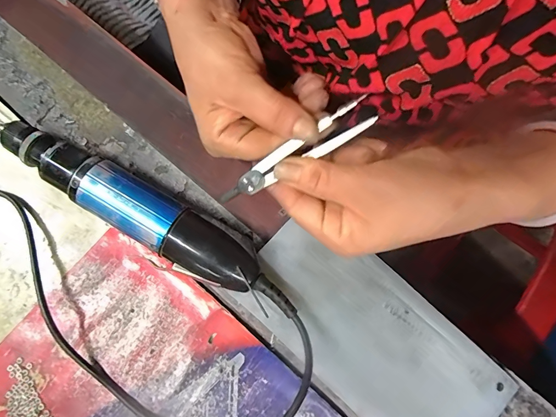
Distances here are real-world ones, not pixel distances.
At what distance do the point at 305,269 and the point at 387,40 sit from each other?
159mm

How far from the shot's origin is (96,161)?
251mm

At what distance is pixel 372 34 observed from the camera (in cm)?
20.8

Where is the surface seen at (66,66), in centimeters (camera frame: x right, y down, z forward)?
(-17.6, -11.8, 29.3)

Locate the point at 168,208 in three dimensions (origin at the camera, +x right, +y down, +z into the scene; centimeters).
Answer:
(-7.5, 0.0, 24.9)

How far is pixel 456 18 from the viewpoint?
18.6 cm

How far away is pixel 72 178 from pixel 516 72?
27.2cm

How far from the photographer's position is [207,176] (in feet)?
0.96

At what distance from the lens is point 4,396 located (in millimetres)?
248

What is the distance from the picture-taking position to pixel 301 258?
0.917 ft

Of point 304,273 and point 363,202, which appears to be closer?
point 363,202

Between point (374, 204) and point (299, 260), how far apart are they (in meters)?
0.08

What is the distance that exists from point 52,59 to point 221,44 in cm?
17.0

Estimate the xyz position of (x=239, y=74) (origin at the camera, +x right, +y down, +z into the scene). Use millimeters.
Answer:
(-23, -79, 217)

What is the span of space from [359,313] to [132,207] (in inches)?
7.00

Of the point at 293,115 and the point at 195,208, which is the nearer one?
the point at 293,115

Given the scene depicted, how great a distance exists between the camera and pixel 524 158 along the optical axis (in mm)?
232

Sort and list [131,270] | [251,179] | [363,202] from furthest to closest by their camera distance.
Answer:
[131,270] → [251,179] → [363,202]

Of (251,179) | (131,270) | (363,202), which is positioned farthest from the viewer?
(131,270)

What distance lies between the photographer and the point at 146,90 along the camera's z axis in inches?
11.70

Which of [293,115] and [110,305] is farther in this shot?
[110,305]

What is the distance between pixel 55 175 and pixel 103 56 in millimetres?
118

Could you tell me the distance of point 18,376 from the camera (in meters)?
0.25
